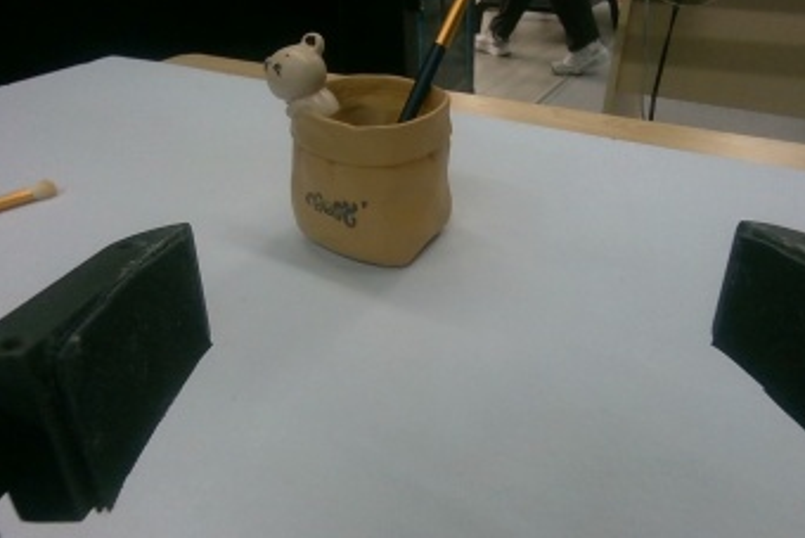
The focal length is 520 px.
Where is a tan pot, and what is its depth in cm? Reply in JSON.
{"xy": [370, 162], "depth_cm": 22.9}
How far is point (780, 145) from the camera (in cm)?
41.1
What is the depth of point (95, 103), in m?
0.490
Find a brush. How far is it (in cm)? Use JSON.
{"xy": [41, 190], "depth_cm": 33.4}
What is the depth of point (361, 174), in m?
0.234
